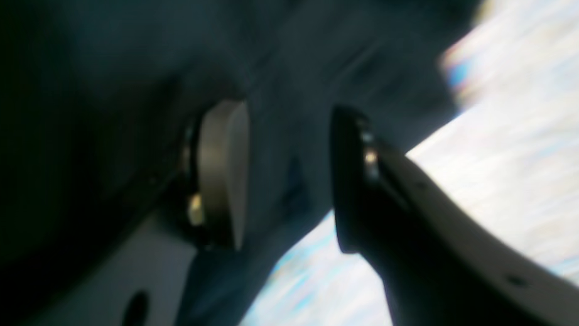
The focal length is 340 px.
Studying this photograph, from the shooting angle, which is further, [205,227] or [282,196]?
[282,196]

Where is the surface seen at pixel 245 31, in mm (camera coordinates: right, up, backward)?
(-22, 66, -168)

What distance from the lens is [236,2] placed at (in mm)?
166

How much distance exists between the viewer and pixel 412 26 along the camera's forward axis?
0.633 feet

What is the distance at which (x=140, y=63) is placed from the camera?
6.18 inches

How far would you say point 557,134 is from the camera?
245 mm

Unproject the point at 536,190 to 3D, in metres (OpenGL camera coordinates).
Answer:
(0.170, -0.019, -0.241)

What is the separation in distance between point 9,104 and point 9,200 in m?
0.041

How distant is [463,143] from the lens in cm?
22.3

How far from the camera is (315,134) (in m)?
0.178

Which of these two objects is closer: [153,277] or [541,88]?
[153,277]

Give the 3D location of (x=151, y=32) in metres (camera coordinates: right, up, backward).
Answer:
(-0.065, 0.061, -0.157)

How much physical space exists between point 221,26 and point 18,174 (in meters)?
0.112

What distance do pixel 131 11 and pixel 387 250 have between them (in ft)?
0.490

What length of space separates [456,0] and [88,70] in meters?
0.214

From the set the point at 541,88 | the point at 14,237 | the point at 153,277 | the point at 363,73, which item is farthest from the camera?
the point at 541,88

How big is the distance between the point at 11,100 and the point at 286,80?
0.123 m

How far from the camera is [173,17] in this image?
15.9cm

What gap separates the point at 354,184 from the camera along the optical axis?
3.57 inches

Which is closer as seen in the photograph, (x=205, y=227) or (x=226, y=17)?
(x=205, y=227)

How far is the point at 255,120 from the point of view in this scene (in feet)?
0.559

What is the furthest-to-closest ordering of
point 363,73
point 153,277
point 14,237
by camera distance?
point 363,73
point 14,237
point 153,277

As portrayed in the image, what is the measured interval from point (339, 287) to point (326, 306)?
1.3cm
